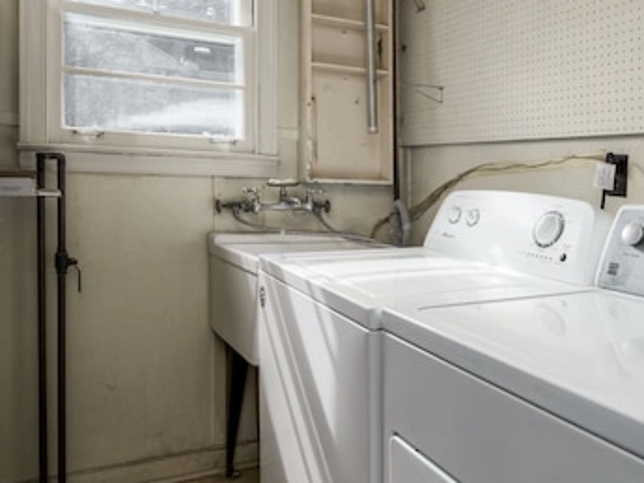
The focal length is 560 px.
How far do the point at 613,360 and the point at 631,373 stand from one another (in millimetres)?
49

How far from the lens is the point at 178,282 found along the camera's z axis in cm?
238

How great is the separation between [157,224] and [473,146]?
51.0 inches

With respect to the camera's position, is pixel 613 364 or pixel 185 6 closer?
pixel 613 364

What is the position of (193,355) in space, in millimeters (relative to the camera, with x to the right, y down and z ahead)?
(-516, 464, 2420)

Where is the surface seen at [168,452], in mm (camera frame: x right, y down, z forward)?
(-604, 849, 2412)

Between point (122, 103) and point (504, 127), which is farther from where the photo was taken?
point (122, 103)

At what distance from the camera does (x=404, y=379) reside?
35.3 inches

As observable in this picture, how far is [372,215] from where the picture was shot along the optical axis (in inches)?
103

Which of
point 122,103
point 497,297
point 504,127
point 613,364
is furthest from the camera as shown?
point 122,103

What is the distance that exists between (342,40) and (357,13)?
15 centimetres

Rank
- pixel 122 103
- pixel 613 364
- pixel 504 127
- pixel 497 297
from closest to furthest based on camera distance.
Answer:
pixel 613 364 → pixel 497 297 → pixel 504 127 → pixel 122 103

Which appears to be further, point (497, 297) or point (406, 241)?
point (406, 241)

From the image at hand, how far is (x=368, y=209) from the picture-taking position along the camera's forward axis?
8.58 ft

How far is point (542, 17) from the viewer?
175 cm

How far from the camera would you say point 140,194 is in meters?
2.30

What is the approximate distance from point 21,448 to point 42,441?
0.14 metres

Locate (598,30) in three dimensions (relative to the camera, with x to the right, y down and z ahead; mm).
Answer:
(821, -626, 1548)

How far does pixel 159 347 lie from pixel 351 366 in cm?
151

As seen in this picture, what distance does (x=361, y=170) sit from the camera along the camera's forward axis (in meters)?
2.55

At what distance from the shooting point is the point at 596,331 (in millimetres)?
807

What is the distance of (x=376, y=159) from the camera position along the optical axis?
8.43 feet

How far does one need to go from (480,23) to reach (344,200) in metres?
0.97
